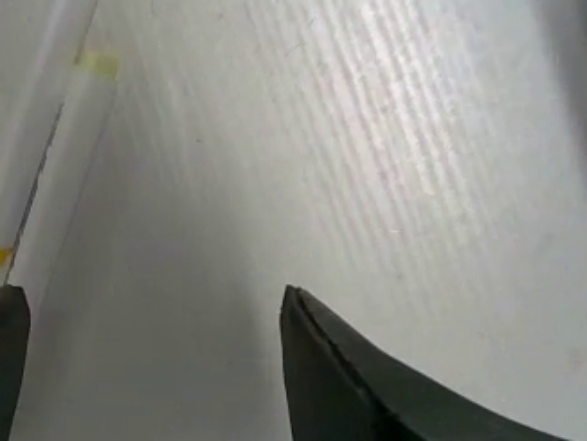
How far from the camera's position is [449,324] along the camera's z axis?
8.22 inches

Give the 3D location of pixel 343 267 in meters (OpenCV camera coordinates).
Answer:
(0.013, 0.013, 0.205)

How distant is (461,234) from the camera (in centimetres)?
20.6

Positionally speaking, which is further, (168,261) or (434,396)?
(168,261)

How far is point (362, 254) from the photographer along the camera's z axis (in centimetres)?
20.5

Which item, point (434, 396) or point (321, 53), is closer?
point (434, 396)

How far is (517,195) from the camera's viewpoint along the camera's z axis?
8.07 inches

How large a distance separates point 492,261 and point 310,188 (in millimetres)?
55

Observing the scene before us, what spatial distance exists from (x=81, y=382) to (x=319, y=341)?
115 millimetres

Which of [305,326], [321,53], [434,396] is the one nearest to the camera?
[434,396]

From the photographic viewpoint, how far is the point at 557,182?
20.5 cm

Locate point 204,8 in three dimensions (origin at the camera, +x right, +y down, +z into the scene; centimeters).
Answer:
(-2.5, -5.8, 19.3)

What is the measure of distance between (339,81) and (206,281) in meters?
0.07

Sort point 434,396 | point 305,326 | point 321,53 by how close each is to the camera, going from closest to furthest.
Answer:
1. point 434,396
2. point 305,326
3. point 321,53

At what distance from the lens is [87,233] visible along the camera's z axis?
0.20 meters

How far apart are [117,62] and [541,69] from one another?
4.52 inches

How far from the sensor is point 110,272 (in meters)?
0.20

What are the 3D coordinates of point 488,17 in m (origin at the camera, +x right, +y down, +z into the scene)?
(0.051, -0.054, 0.198)

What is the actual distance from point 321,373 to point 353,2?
0.12 meters

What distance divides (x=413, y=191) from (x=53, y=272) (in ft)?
0.35

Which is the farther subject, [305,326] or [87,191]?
[87,191]

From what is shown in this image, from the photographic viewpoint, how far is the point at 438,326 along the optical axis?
20.9cm

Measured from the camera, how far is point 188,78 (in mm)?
195
